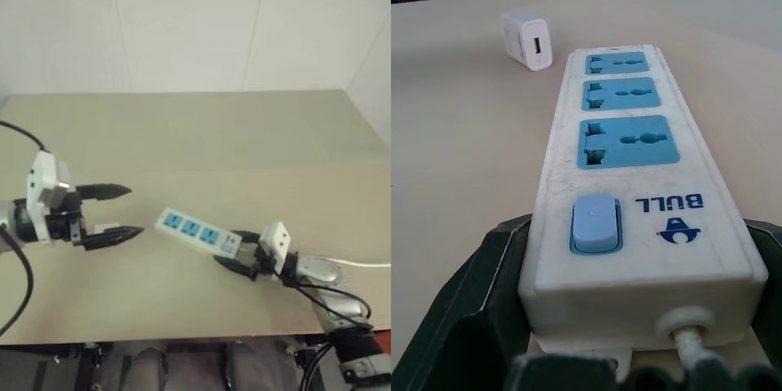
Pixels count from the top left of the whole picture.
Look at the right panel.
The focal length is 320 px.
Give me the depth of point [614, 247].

7.3 cm from the camera.

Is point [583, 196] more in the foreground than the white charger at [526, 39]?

yep

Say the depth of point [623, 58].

Roughly 17.5 cm from the viewpoint.

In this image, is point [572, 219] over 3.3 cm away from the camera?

yep

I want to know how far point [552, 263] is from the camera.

It's roughly 7.1 cm from the lens.

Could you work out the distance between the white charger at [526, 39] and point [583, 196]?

roughly 20.2 cm

